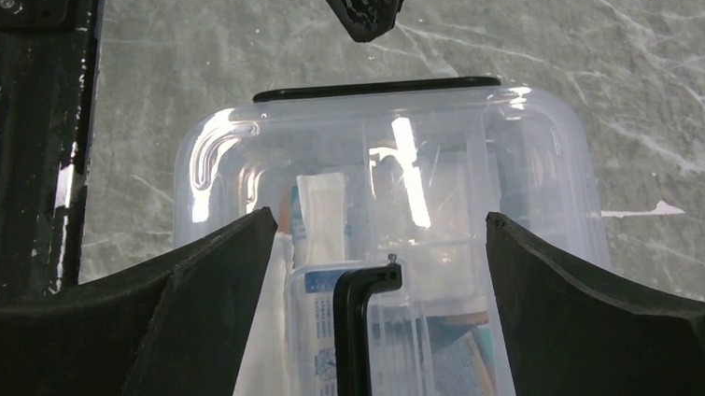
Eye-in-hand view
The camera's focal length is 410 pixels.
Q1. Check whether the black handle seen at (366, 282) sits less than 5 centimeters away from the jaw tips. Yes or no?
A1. yes

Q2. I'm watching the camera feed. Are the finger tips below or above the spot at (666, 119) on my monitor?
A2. below

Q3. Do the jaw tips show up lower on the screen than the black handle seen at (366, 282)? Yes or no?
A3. no

